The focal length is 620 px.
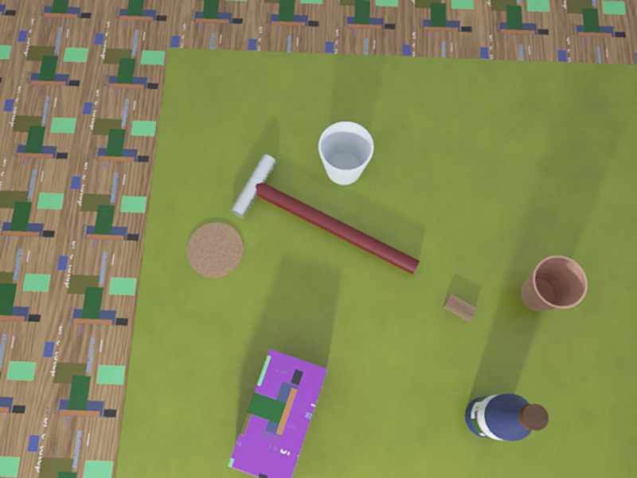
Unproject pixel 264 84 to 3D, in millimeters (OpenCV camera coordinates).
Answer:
(-95, -273, 1094)

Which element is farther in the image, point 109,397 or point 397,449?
point 109,397

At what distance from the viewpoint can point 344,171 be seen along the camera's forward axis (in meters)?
0.95

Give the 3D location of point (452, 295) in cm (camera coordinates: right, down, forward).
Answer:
(21.2, 8.9, 97.5)

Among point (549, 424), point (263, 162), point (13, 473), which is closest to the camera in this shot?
point (549, 424)

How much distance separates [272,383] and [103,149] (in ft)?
4.06

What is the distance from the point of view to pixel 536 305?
0.94 m

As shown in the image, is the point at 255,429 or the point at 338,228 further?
the point at 338,228

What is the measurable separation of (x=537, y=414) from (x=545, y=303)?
8.68 inches

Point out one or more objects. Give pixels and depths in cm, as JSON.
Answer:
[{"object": "cup", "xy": [554, 284], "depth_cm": 97.9}, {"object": "coaster", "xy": [215, 249], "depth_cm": 100.6}, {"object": "bottle", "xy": [505, 417], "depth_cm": 77.3}]

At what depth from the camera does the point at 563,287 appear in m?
0.96

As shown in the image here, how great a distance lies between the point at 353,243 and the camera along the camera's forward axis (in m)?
0.99

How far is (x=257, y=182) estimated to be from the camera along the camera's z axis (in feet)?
3.33

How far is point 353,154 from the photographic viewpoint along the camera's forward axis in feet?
3.45

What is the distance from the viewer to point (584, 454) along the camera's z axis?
922mm

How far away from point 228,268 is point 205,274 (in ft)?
0.13

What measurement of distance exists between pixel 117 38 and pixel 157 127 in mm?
348

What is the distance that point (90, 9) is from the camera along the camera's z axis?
200.4 cm
